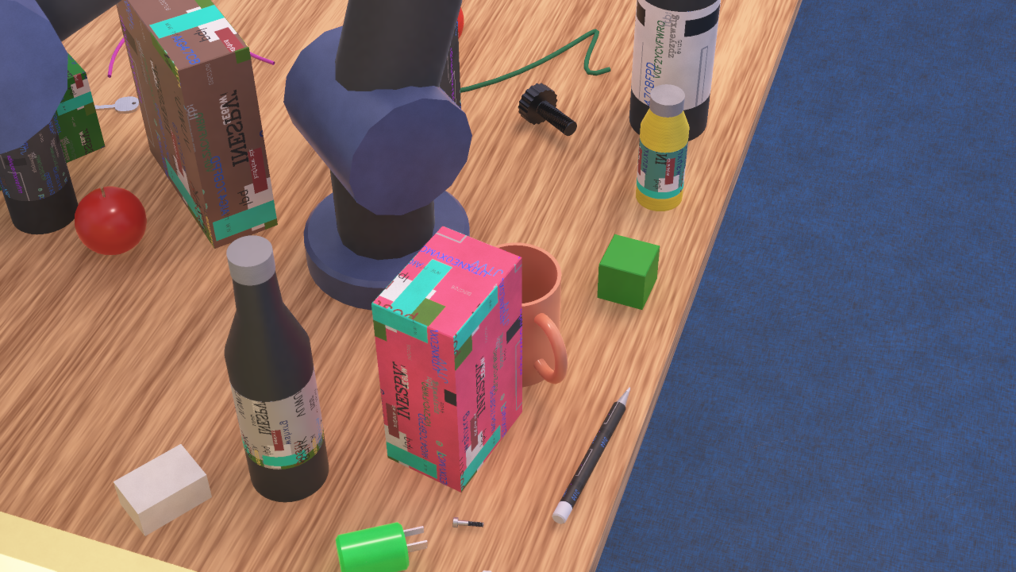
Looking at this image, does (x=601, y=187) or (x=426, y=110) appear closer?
(x=426, y=110)

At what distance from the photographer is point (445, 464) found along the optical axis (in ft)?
3.53

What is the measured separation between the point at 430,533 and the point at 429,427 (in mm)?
80

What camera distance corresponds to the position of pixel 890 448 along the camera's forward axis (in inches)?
85.89

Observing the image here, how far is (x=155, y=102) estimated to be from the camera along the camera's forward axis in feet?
4.18

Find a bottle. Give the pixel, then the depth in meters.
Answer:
[272,380], 0.992 meters

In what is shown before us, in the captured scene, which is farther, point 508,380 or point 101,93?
point 101,93

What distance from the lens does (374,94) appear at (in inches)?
43.61

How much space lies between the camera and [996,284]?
7.975 feet

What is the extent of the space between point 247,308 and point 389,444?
19.3 centimetres

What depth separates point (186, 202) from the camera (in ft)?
4.32

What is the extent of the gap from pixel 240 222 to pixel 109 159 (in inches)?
7.18

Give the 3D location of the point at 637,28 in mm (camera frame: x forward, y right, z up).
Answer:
(1326, 119, 236)

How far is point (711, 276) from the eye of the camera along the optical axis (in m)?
2.45

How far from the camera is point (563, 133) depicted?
1372mm

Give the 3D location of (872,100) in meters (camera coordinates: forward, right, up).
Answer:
(2.792, 0.705, 0.358)

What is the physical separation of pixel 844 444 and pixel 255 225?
3.923 feet

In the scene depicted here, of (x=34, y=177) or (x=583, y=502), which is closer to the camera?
(x=583, y=502)

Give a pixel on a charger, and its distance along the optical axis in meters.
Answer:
(377, 548), 1.017 meters
